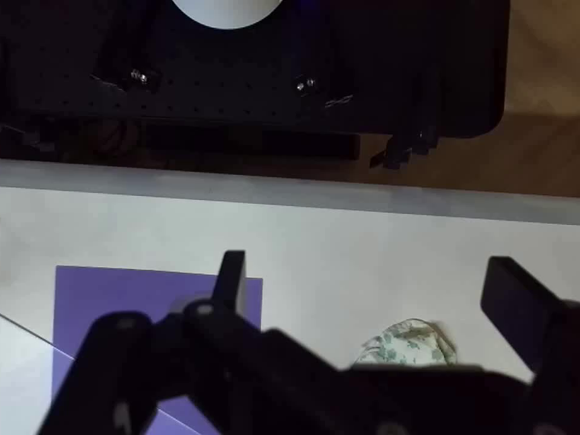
What's the distance to the cloth at (406, 345) from the camera position?
approx. 531 millimetres
The spot at (17, 86) — depth?
approx. 550 millimetres
Checking: how far is the spot at (415, 24) from my camera right now?
approx. 558 millimetres
How far from the camera would you say the spot at (524, 20) is?
approx. 1468 millimetres
